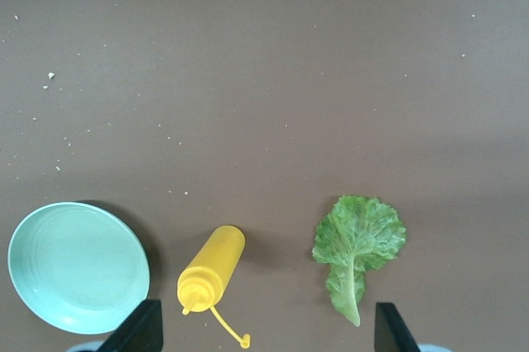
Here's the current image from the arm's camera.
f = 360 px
Prompt: Suppose a detector swapped the horizontal pixel positions of the yellow squeeze bottle near column 215, row 266 and the green lettuce leaf, with x growing rightward. Would the x-value it gives the green lettuce leaf be too large or too small?
Response: Too small.

Prompt: Seen from the wrist camera, if a straight sideways move brings the gripper against the green lettuce leaf, which side of the green lettuce leaf, right or left, stays untouched?
Response: Right.

